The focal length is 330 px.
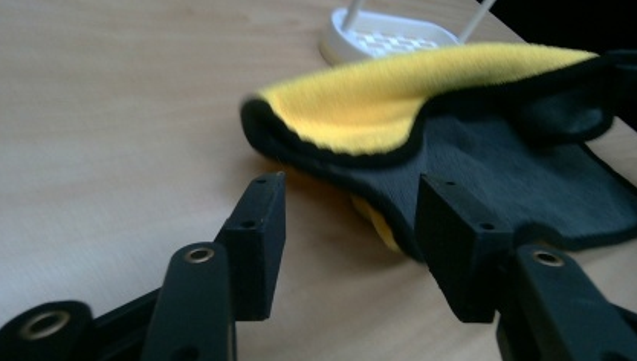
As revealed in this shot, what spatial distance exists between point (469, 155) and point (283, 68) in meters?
0.153

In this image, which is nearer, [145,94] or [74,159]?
[74,159]

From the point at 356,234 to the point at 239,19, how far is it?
19.6 centimetres

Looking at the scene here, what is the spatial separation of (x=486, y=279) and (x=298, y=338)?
0.084 metres

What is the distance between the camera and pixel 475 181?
0.755ft

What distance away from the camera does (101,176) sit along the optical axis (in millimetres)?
141

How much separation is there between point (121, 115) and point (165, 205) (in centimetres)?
5.7

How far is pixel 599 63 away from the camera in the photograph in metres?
0.238

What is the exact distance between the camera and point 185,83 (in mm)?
195

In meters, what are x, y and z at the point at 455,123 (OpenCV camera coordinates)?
(0.108, -0.045, 0.261)

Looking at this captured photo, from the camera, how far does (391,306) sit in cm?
15.4

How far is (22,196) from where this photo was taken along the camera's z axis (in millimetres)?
125

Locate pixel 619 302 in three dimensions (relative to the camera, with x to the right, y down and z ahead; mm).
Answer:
(198, 80, 216)

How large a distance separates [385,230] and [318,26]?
0.220 meters

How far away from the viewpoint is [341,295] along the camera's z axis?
14.8 cm

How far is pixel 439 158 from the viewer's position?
0.231m

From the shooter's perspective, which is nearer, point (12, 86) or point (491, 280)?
point (491, 280)

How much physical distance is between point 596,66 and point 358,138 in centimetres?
19.9

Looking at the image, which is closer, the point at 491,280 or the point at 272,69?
the point at 491,280

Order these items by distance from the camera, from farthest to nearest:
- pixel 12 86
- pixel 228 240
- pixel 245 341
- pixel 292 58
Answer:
pixel 292 58, pixel 12 86, pixel 245 341, pixel 228 240

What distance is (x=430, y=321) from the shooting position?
156 millimetres

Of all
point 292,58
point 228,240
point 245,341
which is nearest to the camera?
point 228,240

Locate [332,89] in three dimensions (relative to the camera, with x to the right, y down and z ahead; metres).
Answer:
(0.007, -0.048, 0.176)
